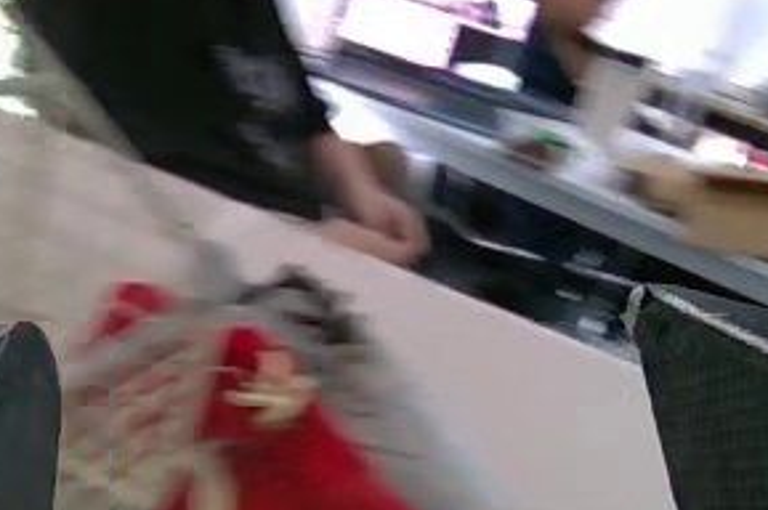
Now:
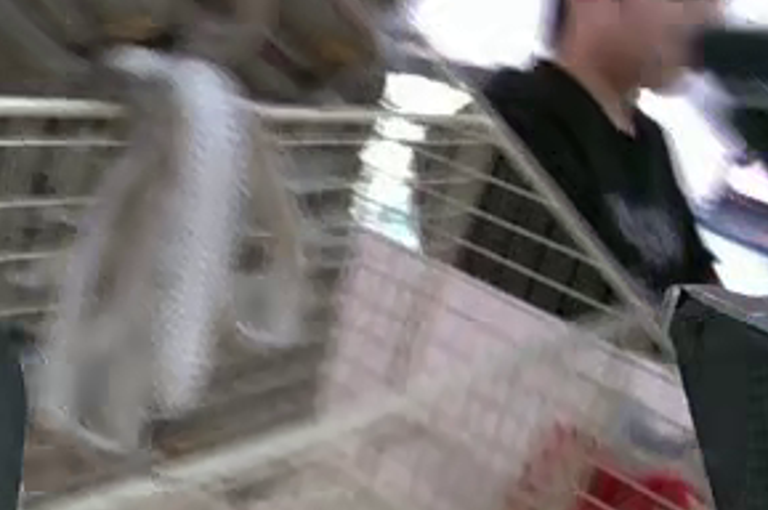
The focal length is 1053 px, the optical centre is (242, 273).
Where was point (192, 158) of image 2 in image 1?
out of view
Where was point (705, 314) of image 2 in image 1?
on the gripper
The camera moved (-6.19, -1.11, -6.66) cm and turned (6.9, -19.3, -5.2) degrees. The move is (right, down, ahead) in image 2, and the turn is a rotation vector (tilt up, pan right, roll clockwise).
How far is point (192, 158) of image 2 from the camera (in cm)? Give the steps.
Same point in image 1: out of view, so can't triangulate
Estimated depth: about 20.7 cm
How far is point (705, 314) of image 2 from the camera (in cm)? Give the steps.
Same point in image 1: it moves with the camera, so can't triangulate
Estimated depth: about 9.2 cm
